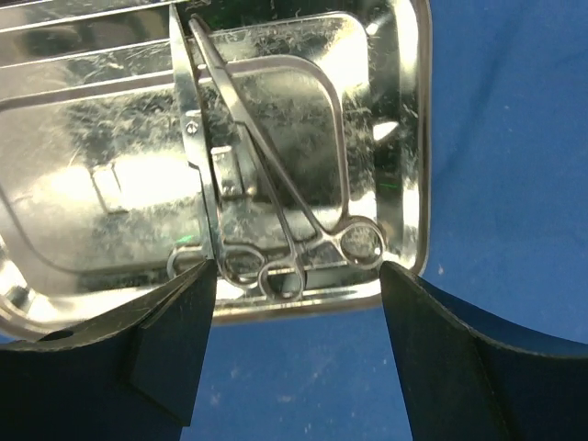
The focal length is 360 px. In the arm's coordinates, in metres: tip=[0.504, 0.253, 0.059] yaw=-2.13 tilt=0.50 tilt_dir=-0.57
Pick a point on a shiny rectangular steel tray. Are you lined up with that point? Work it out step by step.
Shiny rectangular steel tray: pixel (101, 195)
Going straight down, the gripper lands at: (298, 233)
Offset right in the image ≈ -0.097 m
Offset up in the image ≈ 0.021 m
Image right, in the arm's axes = (cos(yaw), sin(yaw)) = (cos(-2.13), sin(-2.13)) = (-0.531, -0.848)
Image up, in the arm's axes = (-sin(yaw), cos(yaw)) = (0.848, -0.531)
Move = offset right × image right + offset up × image up = -0.097 × (-0.531, -0.848) + 0.021 × (0.848, -0.531) = (0.069, 0.071) m
New position = tip + move = (0.504, 0.253) + (0.069, 0.071) = (0.573, 0.324) m
Length of the move = √(0.069² + 0.071²) = 0.099 m
Lined up (within 0.02 m)? 0.099 ≥ 0.02, so no
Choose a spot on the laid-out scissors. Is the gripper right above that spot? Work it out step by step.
Laid-out scissors: pixel (254, 135)
Going straight down, the gripper lands at: (298, 233)
Offset right in the image ≈ -0.020 m
Offset up in the image ≈ 0.050 m
Image right, in the arm's axes = (cos(yaw), sin(yaw)) = (cos(-2.13), sin(-2.13)) = (-0.531, -0.848)
Image up, in the arm's axes = (-sin(yaw), cos(yaw)) = (0.848, -0.531)
Move = offset right × image right + offset up × image up = -0.020 × (-0.531, -0.848) + 0.050 × (0.848, -0.531) = (0.053, -0.010) m
New position = tip + move = (0.504, 0.253) + (0.053, -0.010) = (0.557, 0.243) m
Length of the move = √(0.053² + (-0.010)²) = 0.054 m
Lined up (within 0.02 m)? 0.054 ≥ 0.02, so no
